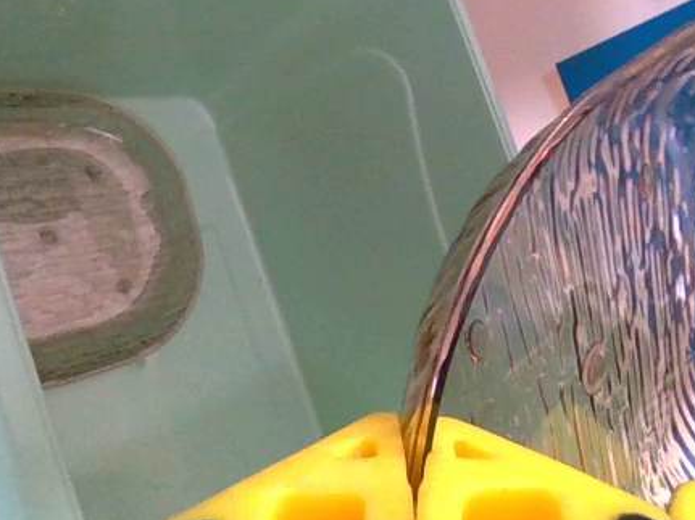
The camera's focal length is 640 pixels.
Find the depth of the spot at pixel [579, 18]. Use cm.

53

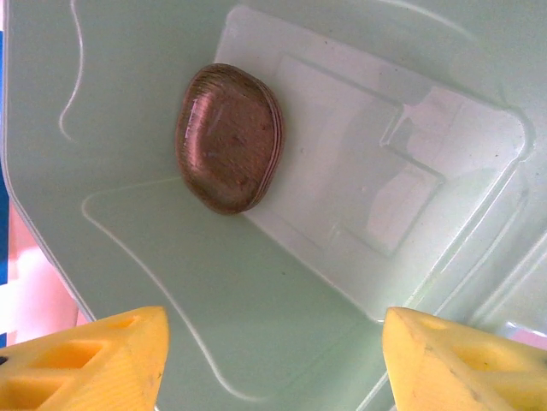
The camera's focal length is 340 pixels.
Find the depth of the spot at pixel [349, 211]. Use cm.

31

